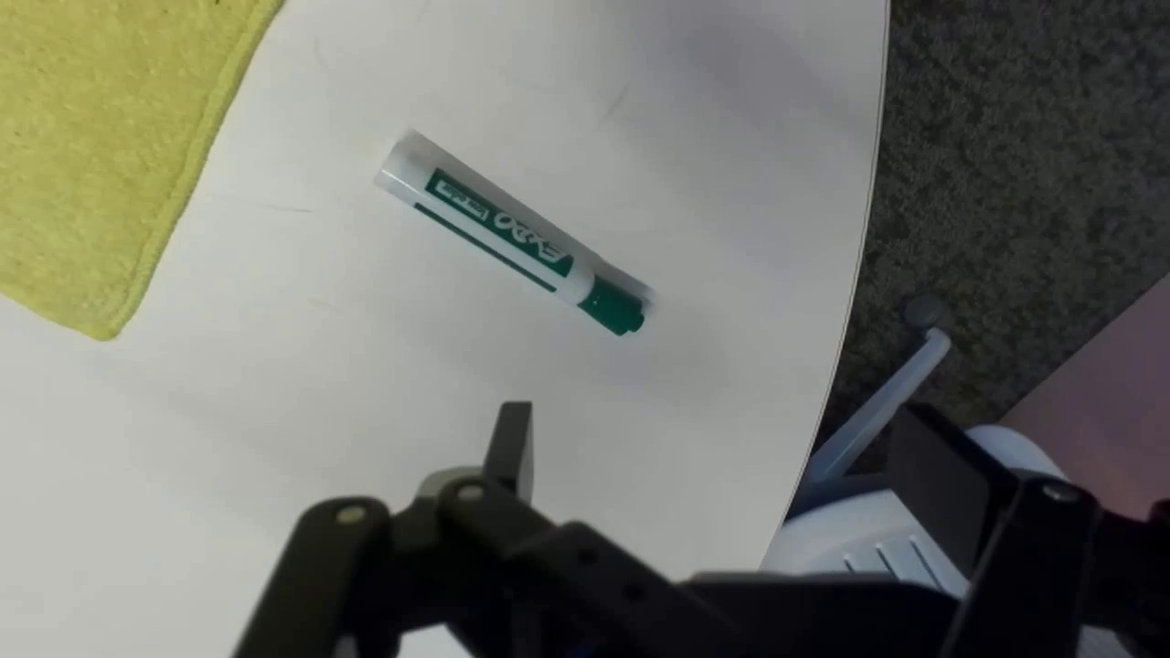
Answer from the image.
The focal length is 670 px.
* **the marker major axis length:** 12 cm.
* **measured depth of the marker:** 26 cm.
